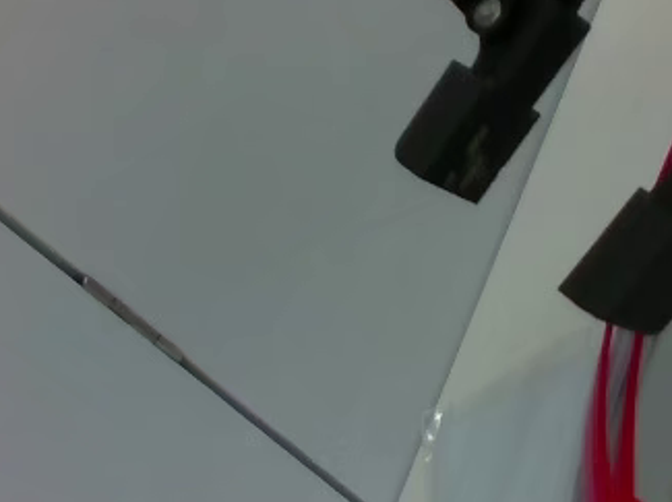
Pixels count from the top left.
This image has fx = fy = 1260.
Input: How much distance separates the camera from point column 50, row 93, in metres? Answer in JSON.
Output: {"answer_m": 0.37}
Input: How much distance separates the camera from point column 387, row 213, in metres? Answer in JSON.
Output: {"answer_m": 0.46}
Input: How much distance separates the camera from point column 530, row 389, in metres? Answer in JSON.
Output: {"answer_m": 0.45}
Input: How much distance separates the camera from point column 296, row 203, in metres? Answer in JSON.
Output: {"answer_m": 0.43}
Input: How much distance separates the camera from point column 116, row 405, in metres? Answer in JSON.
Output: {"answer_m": 0.38}
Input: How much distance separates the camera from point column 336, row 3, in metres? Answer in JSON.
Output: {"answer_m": 0.45}
